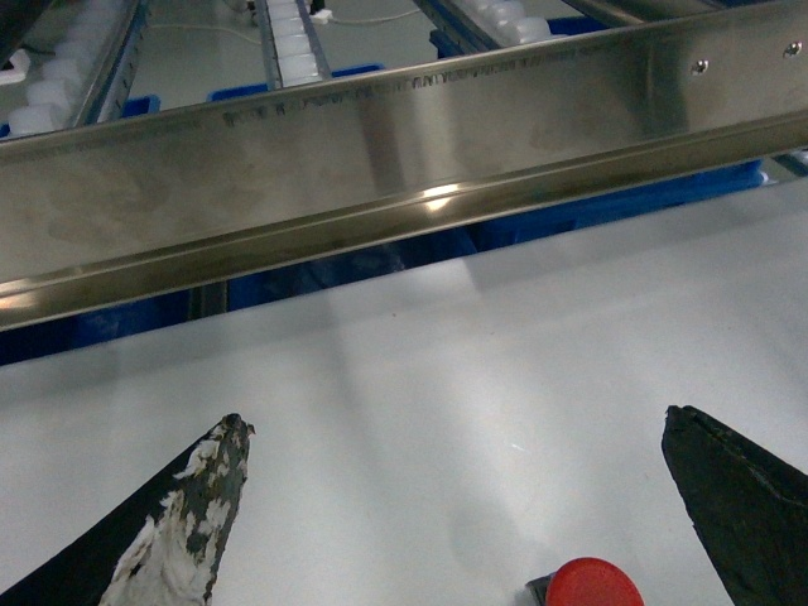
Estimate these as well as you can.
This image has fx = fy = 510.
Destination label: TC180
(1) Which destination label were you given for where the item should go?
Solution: The destination label is TC180.
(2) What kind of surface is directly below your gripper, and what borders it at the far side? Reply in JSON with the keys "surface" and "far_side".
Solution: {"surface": "smooth, pale white or grey tabletop", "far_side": "long shiny metal rail"}
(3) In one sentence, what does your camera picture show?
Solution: It shows two dark gripper fingers over a pale work surface with a round red object near the bottom edge, and a metal rail with roller tracks and blue bins beyond.
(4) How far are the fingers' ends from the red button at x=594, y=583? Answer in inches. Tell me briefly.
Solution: Roughly 5.5 inches.
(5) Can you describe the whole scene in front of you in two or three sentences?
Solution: A smooth, pale surface fills the lower part of the view, with two dark gripper fingers reaching in from the bottom corners, the left one worn and flecked with white. Between them, near the bottom edge, is a round red object with something dark beside it. Beyond the surface runs a long metal rail, with blue bins and metal tracks lined with white rollers behind it.
